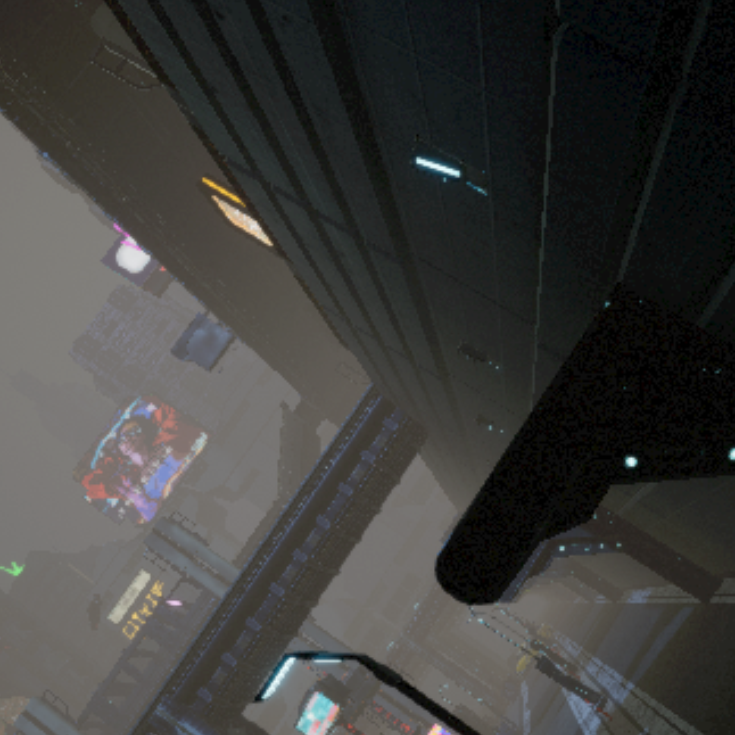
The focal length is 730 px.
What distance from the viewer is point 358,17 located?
704cm

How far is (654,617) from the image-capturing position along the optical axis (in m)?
22.5

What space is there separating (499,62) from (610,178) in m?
1.30

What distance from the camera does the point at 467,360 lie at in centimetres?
1500

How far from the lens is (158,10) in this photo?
9430 millimetres

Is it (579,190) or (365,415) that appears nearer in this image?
(579,190)

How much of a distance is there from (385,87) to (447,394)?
11320 millimetres

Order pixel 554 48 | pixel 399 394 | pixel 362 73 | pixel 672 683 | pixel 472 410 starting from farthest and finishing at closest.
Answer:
pixel 399 394
pixel 472 410
pixel 672 683
pixel 362 73
pixel 554 48

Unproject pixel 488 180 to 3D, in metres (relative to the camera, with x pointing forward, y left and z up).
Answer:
(7.99, -1.35, 1.95)

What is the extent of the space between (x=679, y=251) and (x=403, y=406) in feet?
60.5

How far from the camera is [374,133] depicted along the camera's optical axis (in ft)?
29.0

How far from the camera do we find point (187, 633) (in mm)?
48443

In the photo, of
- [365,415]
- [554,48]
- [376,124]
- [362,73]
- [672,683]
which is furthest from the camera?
[365,415]

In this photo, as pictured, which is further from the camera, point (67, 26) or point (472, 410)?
point (67, 26)

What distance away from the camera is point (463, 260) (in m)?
10.4

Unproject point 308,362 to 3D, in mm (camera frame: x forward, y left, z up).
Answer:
(47416, 3375, 3)

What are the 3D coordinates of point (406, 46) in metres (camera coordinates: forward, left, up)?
(6.92, -0.41, 2.80)

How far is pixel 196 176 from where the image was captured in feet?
100

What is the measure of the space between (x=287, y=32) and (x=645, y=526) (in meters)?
14.2

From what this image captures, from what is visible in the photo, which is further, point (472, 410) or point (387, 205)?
point (472, 410)

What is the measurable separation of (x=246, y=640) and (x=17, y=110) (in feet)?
57.3

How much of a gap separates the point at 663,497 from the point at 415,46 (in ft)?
33.7

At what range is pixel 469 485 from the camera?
1343 inches
